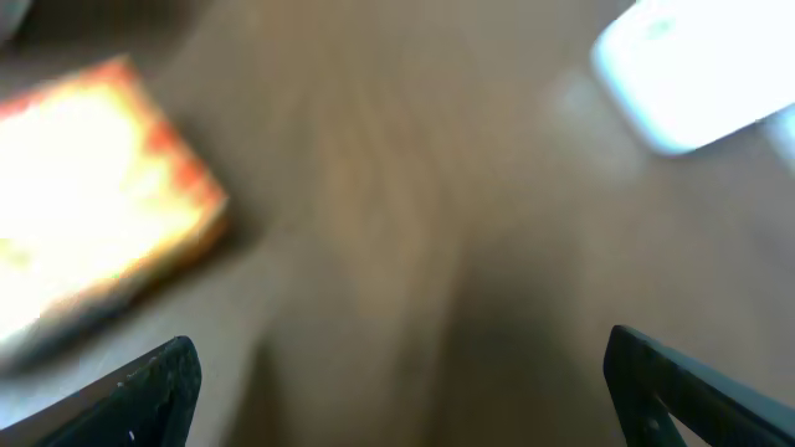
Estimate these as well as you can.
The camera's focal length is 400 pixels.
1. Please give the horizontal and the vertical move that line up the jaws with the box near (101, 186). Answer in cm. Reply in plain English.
The alignment correction needed for the box near (101, 186) in the gripper's frame is 7.1 cm left and 3.9 cm up.
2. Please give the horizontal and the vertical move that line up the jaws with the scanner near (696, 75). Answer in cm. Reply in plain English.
The alignment correction needed for the scanner near (696, 75) in the gripper's frame is 15.6 cm right and 5.5 cm up.
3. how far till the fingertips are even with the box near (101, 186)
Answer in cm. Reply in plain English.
Along the gripper's pointing direction, the box near (101, 186) lies ahead of the fingertips by 2.0 cm.
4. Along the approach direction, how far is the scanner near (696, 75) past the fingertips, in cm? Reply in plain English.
Looking down the gripper's axis, the fingertips are behind the scanner near (696, 75) by 14.9 cm.
